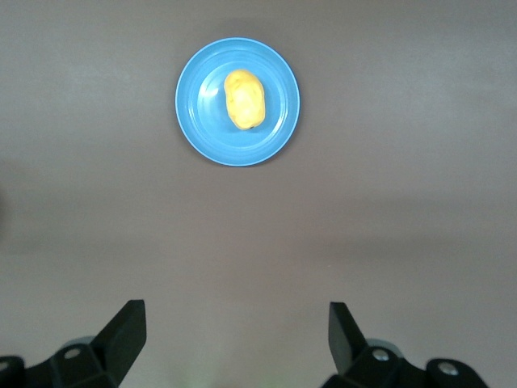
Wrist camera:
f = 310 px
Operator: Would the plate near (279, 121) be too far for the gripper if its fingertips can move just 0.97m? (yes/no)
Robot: no
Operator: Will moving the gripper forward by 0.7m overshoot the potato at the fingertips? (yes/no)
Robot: yes
